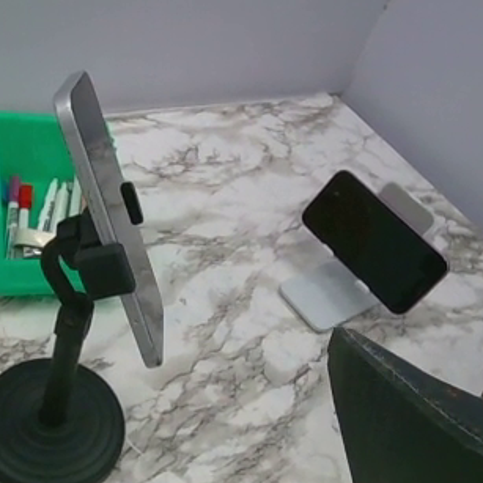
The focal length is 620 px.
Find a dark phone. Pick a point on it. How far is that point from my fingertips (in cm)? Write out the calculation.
Where the fingertips would meet: at (147, 344), depth ≈ 14.9 cm
Dark phone: at (346, 217), depth ≈ 61.1 cm
Forward = object depth − fingertip depth = 61.1 − 14.9 = 46.2 cm
Right of the fingertips ≈ 17.7 cm
Down from the fingertips ≈ -6.6 cm
Straight-line distance = √(forward² + right² + down²) = √(46.2² + 17.7² + (-6.6)²) = 49.9 cm
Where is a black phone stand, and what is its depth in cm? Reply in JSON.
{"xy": [49, 419], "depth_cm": 44.1}
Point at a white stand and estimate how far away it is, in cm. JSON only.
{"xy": [324, 296], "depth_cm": 63.7}
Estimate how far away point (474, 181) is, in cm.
83.5
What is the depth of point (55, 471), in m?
0.429
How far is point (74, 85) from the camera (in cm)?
27.6
